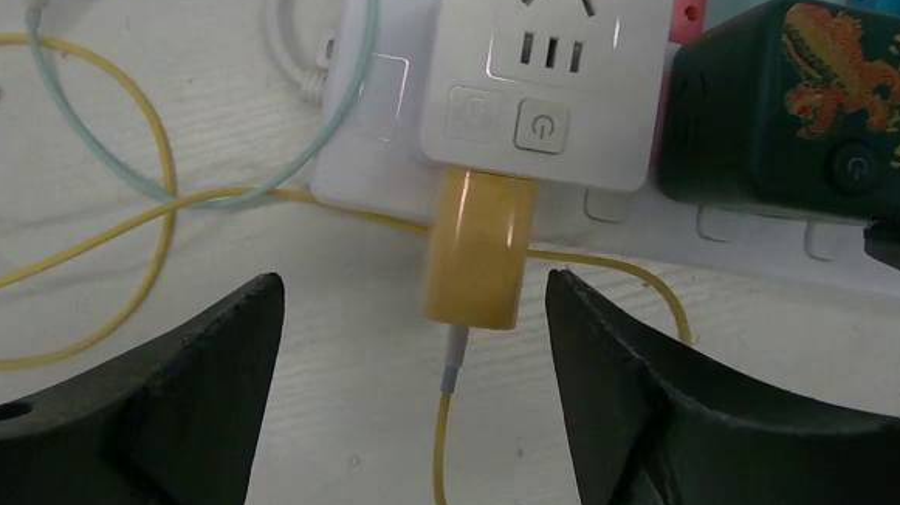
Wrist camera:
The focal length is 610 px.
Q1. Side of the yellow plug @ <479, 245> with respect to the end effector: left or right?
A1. right

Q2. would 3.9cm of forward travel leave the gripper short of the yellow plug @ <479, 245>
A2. No

